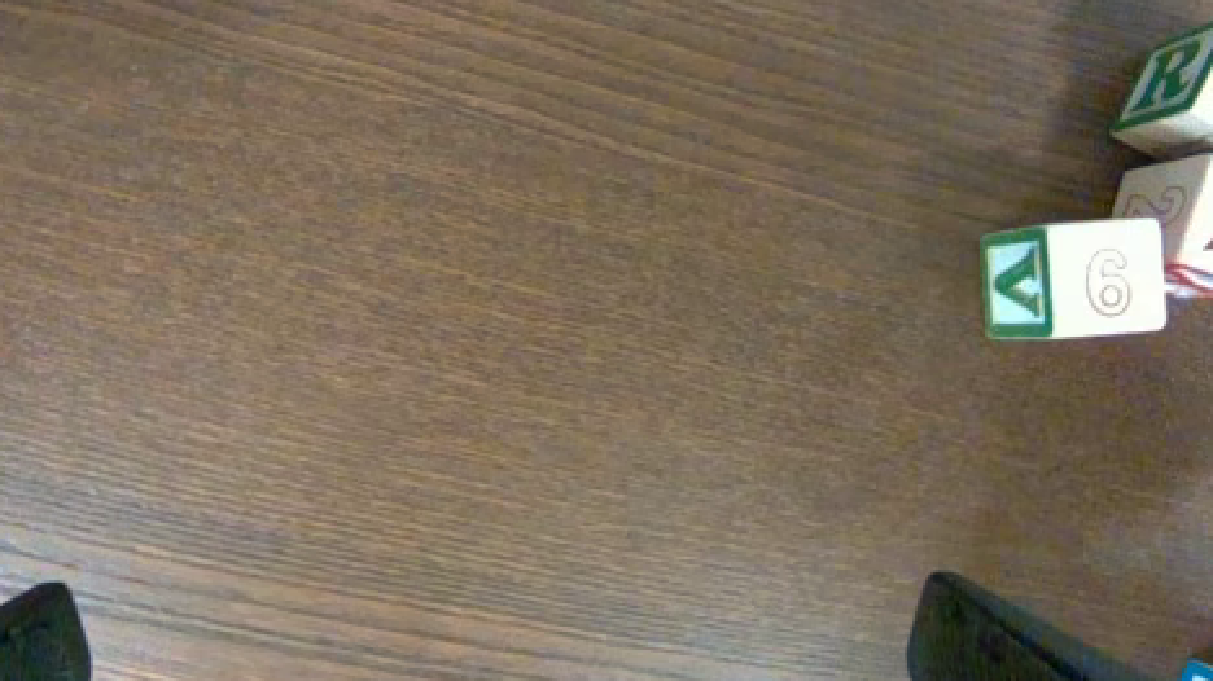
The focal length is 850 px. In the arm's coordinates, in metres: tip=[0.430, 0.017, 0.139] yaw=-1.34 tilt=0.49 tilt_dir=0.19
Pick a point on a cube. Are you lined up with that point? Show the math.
Cube: at (1074, 283)
Going straight down, the gripper lands at: (492, 462)
Offset right in the picture ≈ 0.152 m
Offset up in the picture ≈ 0.051 m
Picture right, in the arm's axes = (cos(yaw), sin(yaw)) = (cos(-1.34), sin(-1.34)) = (0.229, -0.973)
Picture up, in the arm's axes = (-sin(yaw), cos(yaw)) = (0.973, 0.229)
Move = offset right × picture right + offset up × picture up = 0.152 × (0.229, -0.973) + 0.051 × (0.973, 0.229) = (0.084, -0.136) m
Target = tip + move = (0.430, 0.017) + (0.084, -0.136) = (0.514, -0.119) m
Length of the move = √(0.084² + (-0.136)²) = 0.160 m
Lined up (within 0.02 m)? 0.160 ≥ 0.02, so no
